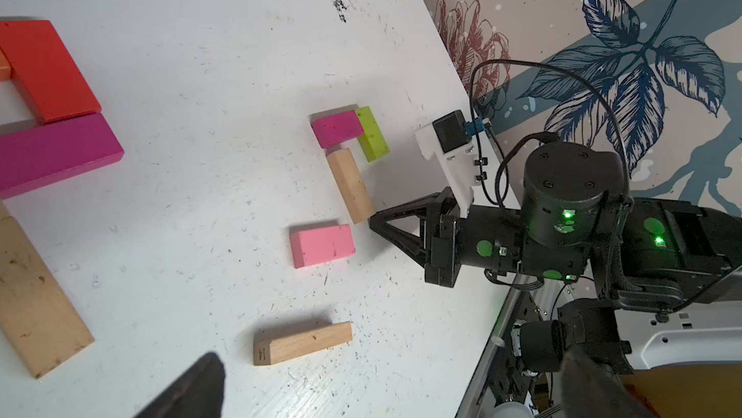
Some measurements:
Lining the jaws up with the magenta rectangular brick seen at 30,159 requires a translation of 7.9 inches left and 0.3 inches up.
The gap from the gripper tips to the lime-green rectangular brick seen at 373,142 is around 13.0 inches.
Projected onto the approach axis, the distance from the fingertips to the magenta rectangular brick seen at 30,159 comes to 4.4 inches.
